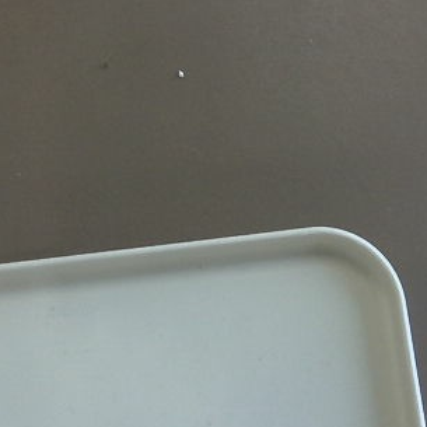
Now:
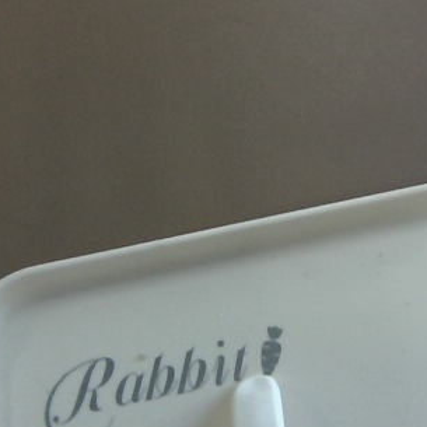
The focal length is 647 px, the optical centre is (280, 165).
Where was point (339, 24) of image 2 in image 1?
[68, 96]
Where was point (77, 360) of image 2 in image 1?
out of view
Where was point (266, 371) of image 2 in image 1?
out of view
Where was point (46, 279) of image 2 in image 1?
out of view
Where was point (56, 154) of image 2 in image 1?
out of view
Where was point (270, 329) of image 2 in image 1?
out of view
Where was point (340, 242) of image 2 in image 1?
[23, 294]
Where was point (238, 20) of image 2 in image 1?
out of view
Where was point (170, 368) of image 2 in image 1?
out of view
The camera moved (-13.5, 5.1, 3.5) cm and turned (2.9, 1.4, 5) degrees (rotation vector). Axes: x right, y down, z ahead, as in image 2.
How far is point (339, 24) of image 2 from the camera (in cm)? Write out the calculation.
Same point in image 1: (68, 96)
Lens distortion: small
With the camera's turn undone = (68, 96) rotated by (-2.9, -1.4, -5) degrees = (47, 148)
Parallax in x = 47 - 339 = -292 px
Pixels from centre = 47 - 280 = -233 px
Depth = (focal length * move right - pixels from centre * move ahead) / parallax = (647 * (-13.5) - (-233) * 3.5) / (-292) = (-8734.5 - (-815.5)) / (-292) = -7919 / (-292) = 27.1 cm
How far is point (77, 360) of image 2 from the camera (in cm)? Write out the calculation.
Same point in image 1: out of view, so can't triangulate
Estimated depth ~ 23.4 cm
